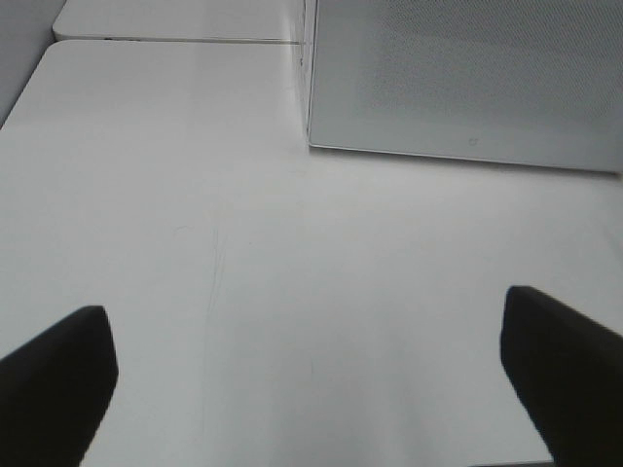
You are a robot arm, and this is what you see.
The spot at (x=187, y=126) is farther from the camera than the spot at (x=546, y=20) by 13.9cm.
The vector from the spot at (x=590, y=231) to the spot at (x=187, y=126) has a length of 45.2cm.
Comparing how far the spot at (x=434, y=427) and the spot at (x=447, y=318) are from the camera, the nearer is the spot at (x=434, y=427).
